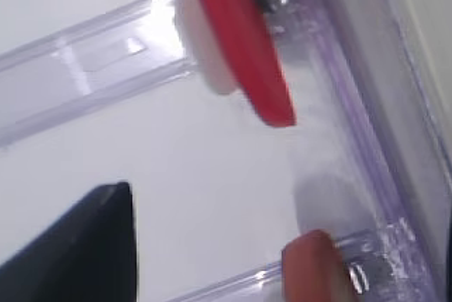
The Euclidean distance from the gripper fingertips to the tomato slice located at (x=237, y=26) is 7.9 centimetres.
